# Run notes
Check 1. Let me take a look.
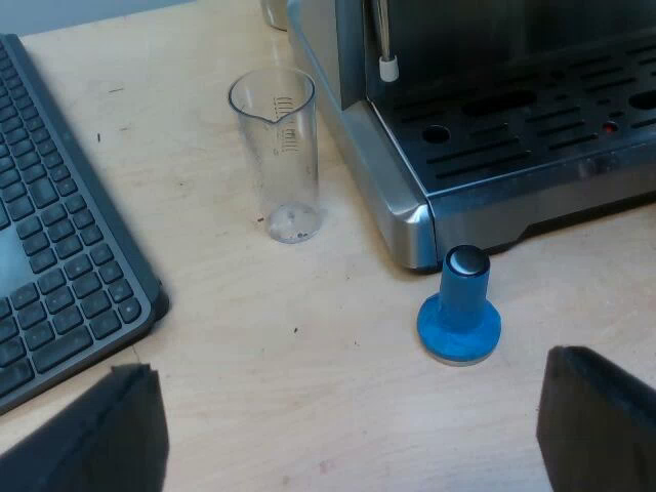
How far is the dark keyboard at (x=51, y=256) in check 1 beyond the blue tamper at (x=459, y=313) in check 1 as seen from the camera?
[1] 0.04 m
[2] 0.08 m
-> [2] 0.08 m
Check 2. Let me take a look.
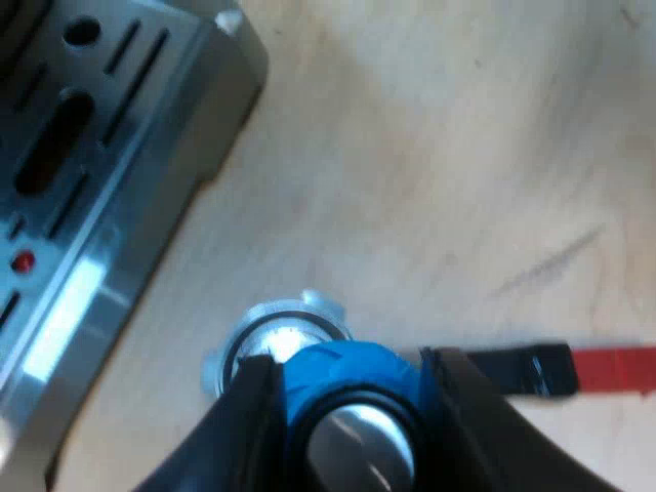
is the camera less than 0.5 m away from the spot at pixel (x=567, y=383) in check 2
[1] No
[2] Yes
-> [2] Yes
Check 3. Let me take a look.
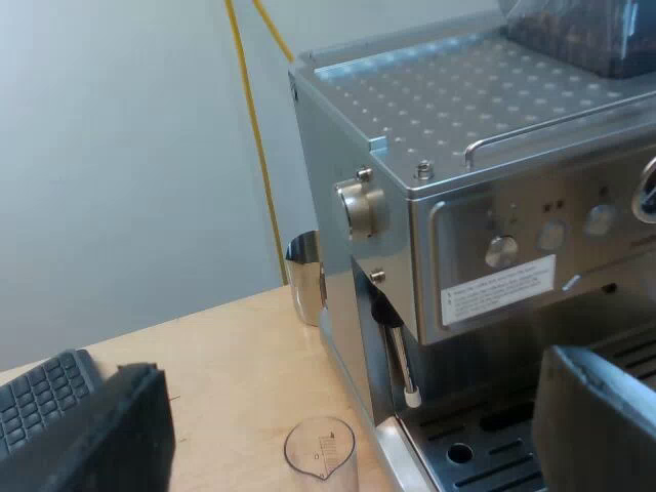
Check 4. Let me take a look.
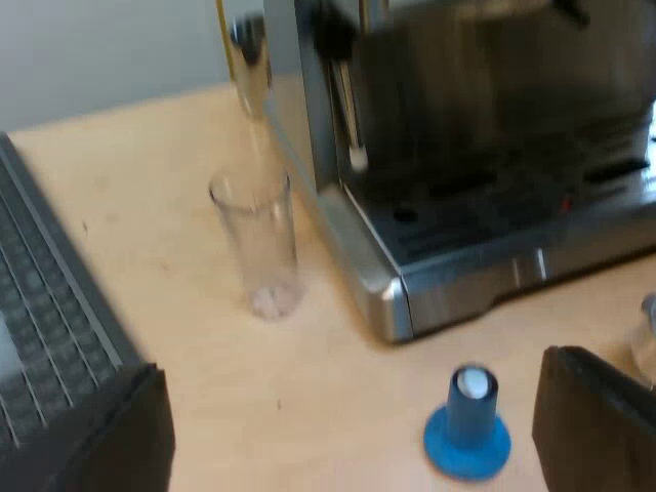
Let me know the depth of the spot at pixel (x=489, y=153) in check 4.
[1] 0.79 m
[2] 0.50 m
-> [2] 0.50 m
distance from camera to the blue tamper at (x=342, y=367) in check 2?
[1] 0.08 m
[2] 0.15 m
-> [2] 0.15 m
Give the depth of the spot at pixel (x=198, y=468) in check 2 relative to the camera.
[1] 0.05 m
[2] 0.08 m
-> [2] 0.08 m
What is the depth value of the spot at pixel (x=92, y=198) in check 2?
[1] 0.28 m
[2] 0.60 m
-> [1] 0.28 m
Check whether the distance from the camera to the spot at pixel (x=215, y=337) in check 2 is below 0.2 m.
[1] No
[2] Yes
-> [1] No
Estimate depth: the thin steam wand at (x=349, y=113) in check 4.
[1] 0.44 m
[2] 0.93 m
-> [1] 0.44 m
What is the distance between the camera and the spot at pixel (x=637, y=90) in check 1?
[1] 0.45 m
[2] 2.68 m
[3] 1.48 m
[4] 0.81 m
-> [1] 0.45 m
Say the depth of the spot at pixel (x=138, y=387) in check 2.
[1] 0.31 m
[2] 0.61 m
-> [1] 0.31 m
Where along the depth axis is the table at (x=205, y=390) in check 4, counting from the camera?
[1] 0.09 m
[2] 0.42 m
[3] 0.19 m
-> [2] 0.42 m
